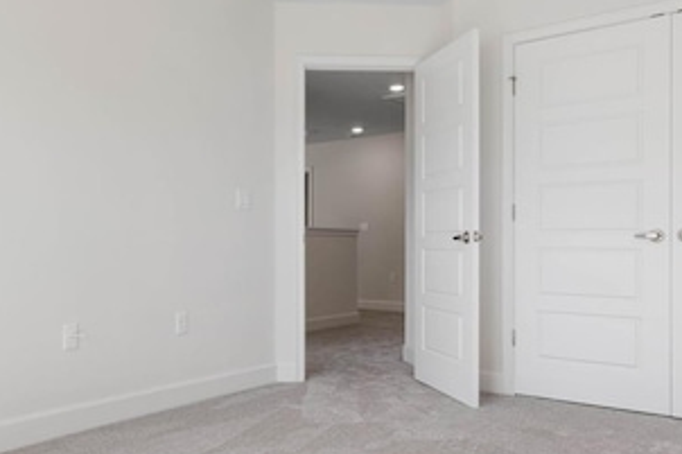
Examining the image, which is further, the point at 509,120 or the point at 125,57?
the point at 509,120

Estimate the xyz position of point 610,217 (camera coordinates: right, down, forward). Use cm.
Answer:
(146, -4, 391)

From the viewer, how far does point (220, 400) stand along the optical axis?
3.71 meters

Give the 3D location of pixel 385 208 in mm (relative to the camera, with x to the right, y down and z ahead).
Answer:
(586, -257, 9910)

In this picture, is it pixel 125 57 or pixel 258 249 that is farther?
pixel 258 249

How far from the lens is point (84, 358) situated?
3042mm

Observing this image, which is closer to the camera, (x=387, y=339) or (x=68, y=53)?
(x=68, y=53)

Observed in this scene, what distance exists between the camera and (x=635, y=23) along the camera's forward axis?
386 centimetres

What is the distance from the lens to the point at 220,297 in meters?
3.90

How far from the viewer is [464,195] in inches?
157

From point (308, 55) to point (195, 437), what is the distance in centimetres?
263

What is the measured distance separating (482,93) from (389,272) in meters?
5.60

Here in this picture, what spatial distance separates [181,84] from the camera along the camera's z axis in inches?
145

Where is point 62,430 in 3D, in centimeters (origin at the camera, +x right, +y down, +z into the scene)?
(-132, 96, 289)

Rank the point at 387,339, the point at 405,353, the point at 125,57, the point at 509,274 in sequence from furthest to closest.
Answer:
the point at 387,339 → the point at 405,353 → the point at 509,274 → the point at 125,57

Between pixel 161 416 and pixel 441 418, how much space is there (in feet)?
4.81

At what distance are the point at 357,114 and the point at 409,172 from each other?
3.55 metres

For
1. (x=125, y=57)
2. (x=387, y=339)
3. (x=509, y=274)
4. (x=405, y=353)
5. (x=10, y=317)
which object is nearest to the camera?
(x=10, y=317)

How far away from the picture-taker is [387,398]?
392cm

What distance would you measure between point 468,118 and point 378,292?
20.0ft

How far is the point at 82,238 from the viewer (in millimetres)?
3061

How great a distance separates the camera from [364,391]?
4.08 meters

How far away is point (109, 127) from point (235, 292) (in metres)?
1.33
